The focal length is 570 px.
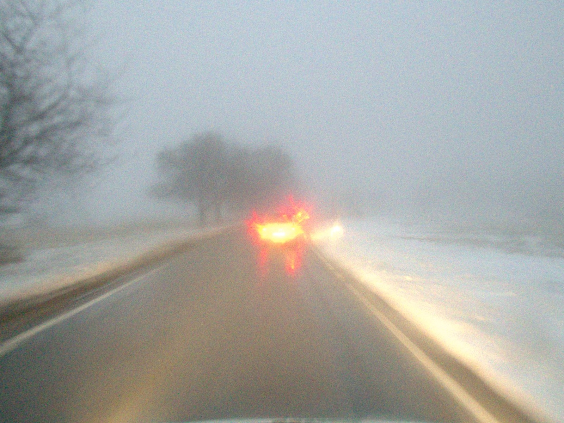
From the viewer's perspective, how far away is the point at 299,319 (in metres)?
8.06

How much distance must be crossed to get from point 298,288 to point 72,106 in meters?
6.80

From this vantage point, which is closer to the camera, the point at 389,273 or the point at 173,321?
the point at 173,321

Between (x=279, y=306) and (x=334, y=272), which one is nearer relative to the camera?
(x=279, y=306)

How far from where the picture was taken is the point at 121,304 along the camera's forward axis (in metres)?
9.08

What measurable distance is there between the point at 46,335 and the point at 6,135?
21.9 feet

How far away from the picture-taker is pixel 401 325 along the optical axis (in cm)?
761

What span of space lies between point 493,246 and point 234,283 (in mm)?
15977

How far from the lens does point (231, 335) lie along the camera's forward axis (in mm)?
7124

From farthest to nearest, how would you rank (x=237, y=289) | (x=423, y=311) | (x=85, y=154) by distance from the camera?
(x=85, y=154) > (x=237, y=289) > (x=423, y=311)

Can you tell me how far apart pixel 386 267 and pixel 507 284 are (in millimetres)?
3369

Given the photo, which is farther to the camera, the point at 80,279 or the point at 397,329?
the point at 80,279

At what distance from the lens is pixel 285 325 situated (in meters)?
7.58

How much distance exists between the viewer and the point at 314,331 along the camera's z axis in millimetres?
7164

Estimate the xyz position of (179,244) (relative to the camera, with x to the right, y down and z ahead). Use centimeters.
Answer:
(-439, 135, 2436)

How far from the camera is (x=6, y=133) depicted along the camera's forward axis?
13.3 metres

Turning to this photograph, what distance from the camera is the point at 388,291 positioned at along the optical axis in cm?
1051

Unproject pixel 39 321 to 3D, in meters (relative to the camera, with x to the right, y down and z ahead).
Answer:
(-3.32, 1.43, 7.83)

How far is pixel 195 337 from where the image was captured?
6717mm

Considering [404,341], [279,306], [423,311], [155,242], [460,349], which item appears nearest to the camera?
[460,349]

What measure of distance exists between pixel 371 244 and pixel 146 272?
44.1 feet

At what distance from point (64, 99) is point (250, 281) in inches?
221

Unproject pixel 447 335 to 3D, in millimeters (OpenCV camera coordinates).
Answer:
(2000, 1429, 6863)
